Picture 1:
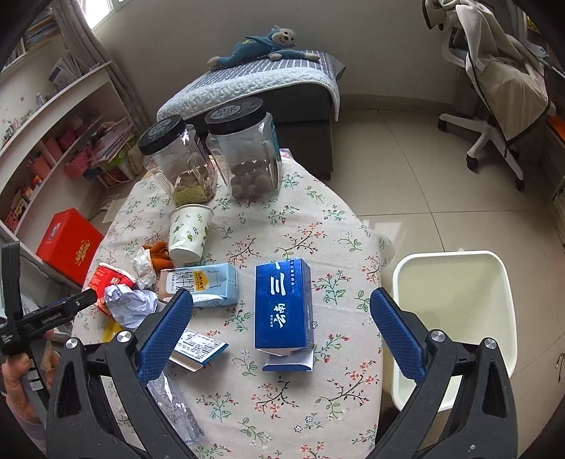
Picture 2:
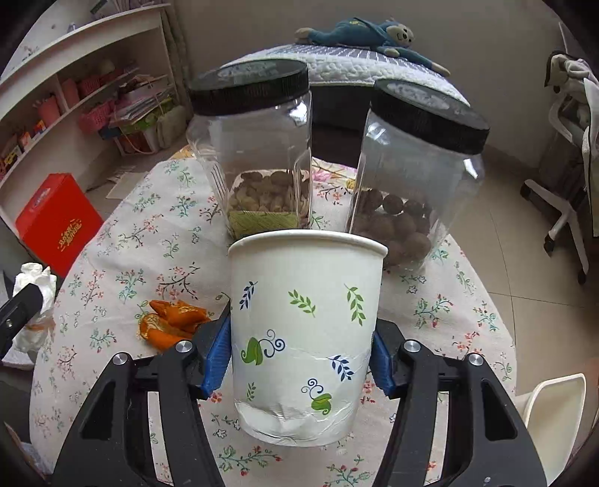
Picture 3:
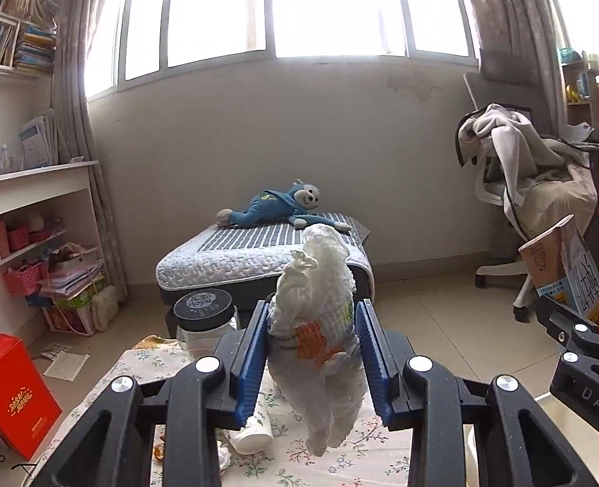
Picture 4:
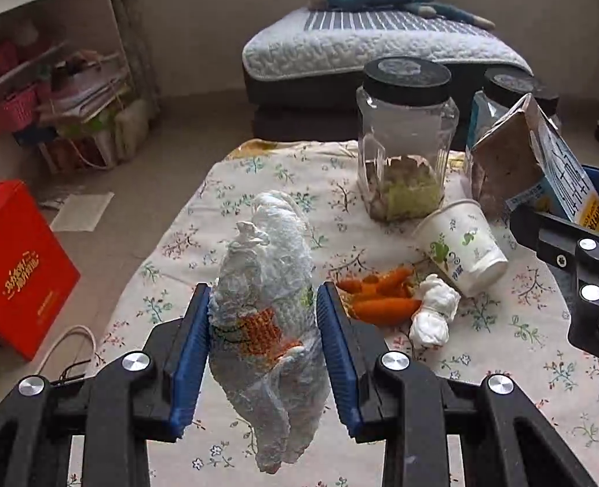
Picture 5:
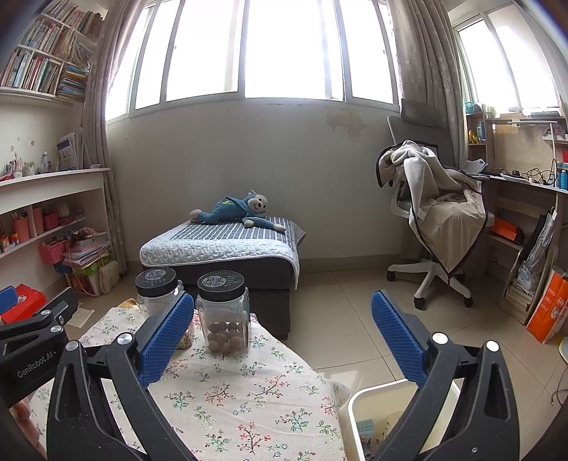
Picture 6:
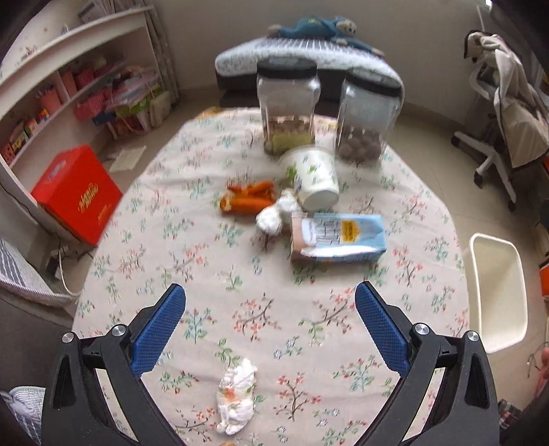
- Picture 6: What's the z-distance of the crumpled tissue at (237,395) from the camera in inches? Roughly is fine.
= 6
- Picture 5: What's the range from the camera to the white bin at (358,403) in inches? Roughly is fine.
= 11
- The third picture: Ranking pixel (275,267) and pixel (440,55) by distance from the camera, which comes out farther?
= pixel (440,55)
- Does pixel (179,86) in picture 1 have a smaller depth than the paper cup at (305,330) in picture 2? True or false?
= False.
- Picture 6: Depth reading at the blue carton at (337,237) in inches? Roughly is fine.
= 9
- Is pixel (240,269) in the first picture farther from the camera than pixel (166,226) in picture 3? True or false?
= False.
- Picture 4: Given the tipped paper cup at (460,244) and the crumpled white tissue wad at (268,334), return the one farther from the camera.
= tipped paper cup
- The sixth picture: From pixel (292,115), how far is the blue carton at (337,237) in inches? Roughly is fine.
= 7
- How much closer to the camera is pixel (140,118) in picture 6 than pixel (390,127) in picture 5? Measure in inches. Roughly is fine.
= 8
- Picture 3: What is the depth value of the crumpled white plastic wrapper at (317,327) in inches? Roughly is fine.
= 4
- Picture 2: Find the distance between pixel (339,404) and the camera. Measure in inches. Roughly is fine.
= 3
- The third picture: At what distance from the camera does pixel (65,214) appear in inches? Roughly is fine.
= 44
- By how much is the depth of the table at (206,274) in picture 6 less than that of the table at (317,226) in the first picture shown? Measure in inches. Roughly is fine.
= 3
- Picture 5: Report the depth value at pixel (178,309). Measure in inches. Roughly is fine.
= 4
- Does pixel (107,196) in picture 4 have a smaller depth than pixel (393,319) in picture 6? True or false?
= False.
